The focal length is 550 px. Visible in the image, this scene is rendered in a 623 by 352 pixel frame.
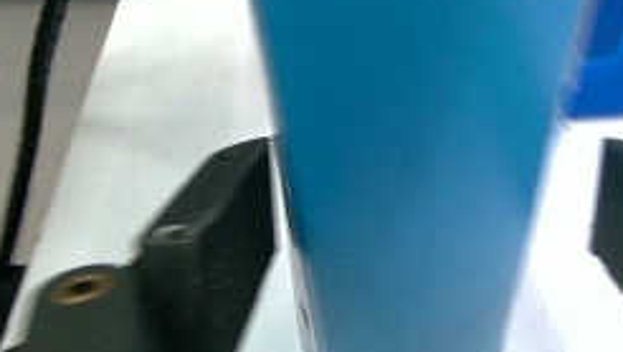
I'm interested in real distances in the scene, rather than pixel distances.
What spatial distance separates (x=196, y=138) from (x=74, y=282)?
243 mm

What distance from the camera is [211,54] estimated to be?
376mm

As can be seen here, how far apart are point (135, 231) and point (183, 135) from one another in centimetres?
7.0

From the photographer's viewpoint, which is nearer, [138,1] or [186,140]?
[186,140]

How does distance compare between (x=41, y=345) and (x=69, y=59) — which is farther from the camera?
(x=69, y=59)

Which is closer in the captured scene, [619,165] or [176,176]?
[619,165]

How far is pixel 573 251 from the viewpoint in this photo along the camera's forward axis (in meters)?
0.244

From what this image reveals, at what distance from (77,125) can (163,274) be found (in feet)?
0.894

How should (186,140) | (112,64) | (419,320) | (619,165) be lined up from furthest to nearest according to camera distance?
(112,64) → (186,140) → (419,320) → (619,165)

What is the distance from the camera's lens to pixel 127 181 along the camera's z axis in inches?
11.26

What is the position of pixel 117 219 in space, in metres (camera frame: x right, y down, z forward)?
(-0.088, 0.019, 0.268)

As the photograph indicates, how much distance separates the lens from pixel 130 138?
31.2 centimetres

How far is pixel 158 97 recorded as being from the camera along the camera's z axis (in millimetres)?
340

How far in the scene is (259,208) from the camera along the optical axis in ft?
0.315

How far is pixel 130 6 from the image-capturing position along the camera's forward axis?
0.428 meters

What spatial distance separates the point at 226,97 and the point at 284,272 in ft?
0.448

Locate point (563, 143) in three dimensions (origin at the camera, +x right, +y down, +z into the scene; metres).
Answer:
(0.146, -0.019, 0.303)

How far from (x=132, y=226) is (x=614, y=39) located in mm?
263

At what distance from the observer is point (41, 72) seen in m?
0.268

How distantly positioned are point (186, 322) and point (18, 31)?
1.992 meters

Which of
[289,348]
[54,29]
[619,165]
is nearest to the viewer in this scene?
[619,165]

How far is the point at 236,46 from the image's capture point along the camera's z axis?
384 mm

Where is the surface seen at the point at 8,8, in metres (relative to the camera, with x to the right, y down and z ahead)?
(-0.981, -0.551, 1.909)
